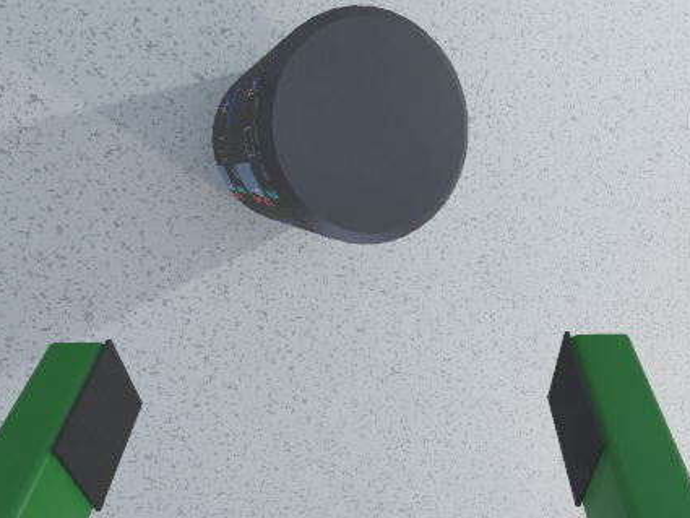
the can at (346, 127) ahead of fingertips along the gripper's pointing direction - 10.3 cm
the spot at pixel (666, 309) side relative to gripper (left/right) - Right
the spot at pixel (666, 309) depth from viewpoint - 40.9 cm
